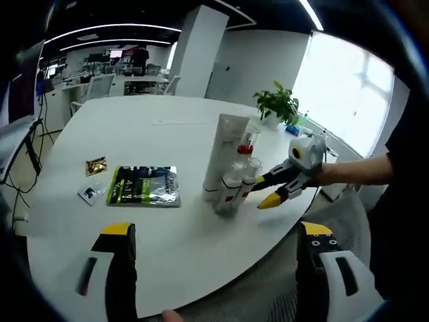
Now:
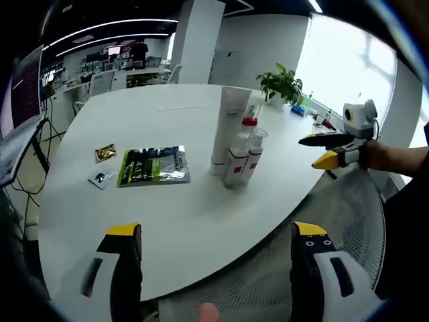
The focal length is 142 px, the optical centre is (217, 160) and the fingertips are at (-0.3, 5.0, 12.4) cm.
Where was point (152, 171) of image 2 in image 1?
[142, 193]
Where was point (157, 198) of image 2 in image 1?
[146, 221]
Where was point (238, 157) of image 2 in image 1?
[230, 188]
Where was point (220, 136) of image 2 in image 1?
[214, 163]
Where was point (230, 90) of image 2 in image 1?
[228, 118]
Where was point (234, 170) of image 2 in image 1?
[226, 199]
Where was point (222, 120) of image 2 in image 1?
[217, 147]
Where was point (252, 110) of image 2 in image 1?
[248, 138]
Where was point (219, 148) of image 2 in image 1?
[212, 175]
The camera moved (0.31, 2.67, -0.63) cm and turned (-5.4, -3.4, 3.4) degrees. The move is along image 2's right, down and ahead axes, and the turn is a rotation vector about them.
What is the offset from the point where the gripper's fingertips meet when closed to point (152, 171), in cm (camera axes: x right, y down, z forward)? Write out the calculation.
Same point in image 1: (142, 193)
Lens distortion: too large to triangulate
Estimated depth ≈ 28.5 cm
Right of the camera ≈ -13.9 cm
Down from the camera ≈ 2.4 cm
From the fingertips = (right, down, depth) − fingertips = (-13.9, 2.4, 28.5) − (-0.3, 5.0, 12.4) = (-13.6, -2.6, 16.1) cm
Is that point where the fingertips would close? no
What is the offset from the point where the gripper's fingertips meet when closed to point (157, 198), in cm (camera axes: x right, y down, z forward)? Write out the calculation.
Same point in image 1: (146, 221)
Lens distortion: too large to triangulate
Estimated depth ≈ 24.2 cm
Right of the camera ≈ -11.2 cm
Down from the camera ≈ 7.0 cm
From the fingertips = (right, down, depth) − fingertips = (-11.2, 7.0, 24.2) − (-0.3, 5.0, 12.4) = (-10.9, 2.0, 11.8) cm
Is that point where the fingertips would close? no
